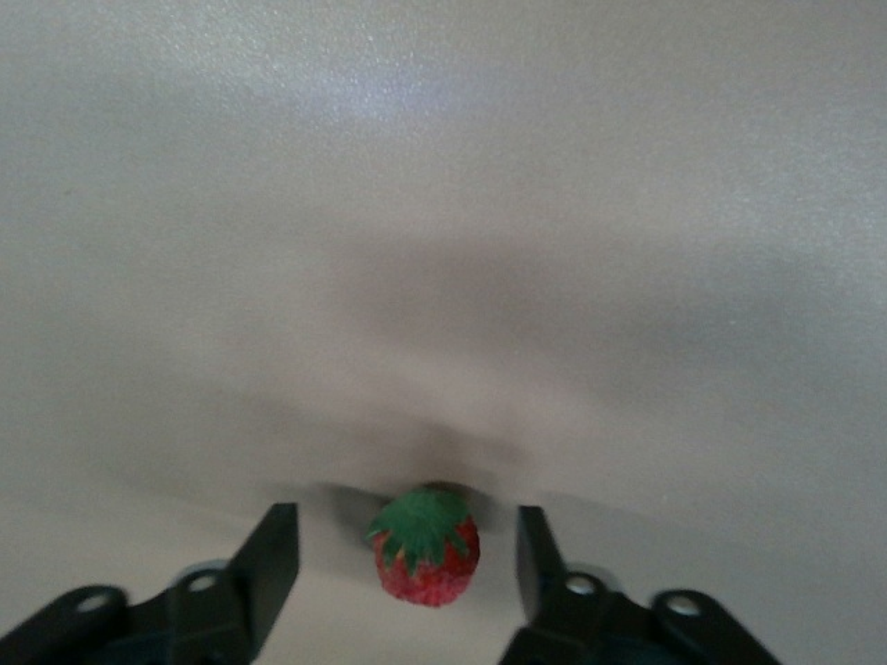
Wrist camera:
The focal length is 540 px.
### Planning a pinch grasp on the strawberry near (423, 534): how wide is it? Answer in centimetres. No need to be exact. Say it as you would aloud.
three centimetres

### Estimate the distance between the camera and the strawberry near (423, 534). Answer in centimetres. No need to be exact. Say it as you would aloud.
fifteen centimetres

